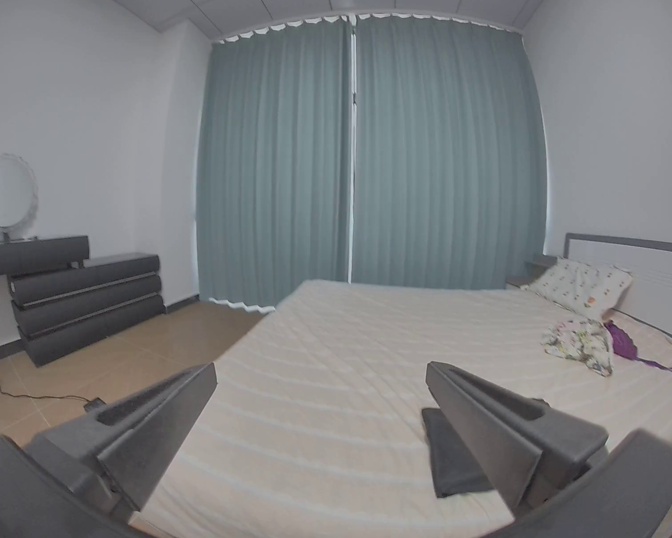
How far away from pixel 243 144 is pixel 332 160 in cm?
86.5

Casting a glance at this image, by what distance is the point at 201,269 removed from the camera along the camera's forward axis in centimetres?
215.9

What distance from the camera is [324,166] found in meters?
1.823

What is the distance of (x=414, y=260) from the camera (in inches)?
73.71

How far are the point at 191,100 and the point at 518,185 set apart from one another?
10.350ft

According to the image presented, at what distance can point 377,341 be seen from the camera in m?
0.812

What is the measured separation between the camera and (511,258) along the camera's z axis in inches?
70.18

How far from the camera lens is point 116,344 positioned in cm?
114.3

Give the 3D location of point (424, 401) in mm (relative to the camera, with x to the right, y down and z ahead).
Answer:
(217, 322, 505)

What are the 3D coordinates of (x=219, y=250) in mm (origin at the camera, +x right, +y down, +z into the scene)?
(-1148, -171, 2091)

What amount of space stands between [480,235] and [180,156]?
2769 millimetres

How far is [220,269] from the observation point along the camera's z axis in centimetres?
213.0

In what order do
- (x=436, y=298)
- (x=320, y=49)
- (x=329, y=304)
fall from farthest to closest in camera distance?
(x=320, y=49) > (x=436, y=298) > (x=329, y=304)

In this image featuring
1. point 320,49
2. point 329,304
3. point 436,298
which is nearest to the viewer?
point 329,304

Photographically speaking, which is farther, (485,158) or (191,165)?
(191,165)

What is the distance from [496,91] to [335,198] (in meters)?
1.806

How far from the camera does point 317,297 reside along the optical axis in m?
1.276

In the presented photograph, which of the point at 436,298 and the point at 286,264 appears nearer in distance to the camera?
the point at 436,298

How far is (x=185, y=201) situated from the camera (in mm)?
1887

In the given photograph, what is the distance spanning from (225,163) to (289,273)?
1.227 meters

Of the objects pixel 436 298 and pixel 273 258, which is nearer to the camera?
pixel 436 298

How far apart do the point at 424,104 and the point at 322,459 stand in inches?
89.34

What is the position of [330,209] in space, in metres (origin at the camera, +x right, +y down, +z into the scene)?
(-0.044, -0.500, 1.882)
